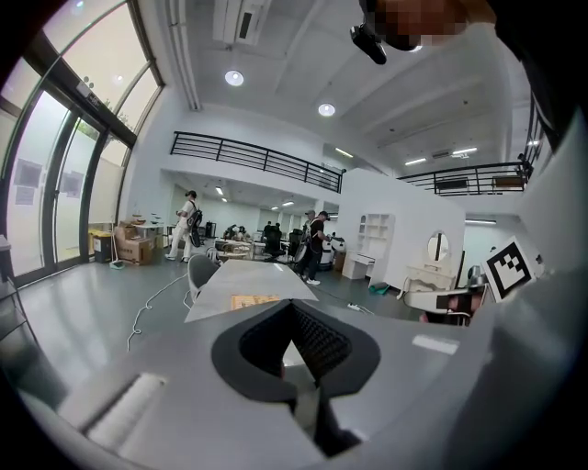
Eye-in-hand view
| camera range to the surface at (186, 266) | 2.5 meters |
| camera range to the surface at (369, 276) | 3.6 meters |
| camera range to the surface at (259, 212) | 6.9 meters |
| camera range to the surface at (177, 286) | 1.7 meters |
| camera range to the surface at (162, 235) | 3.2 meters |
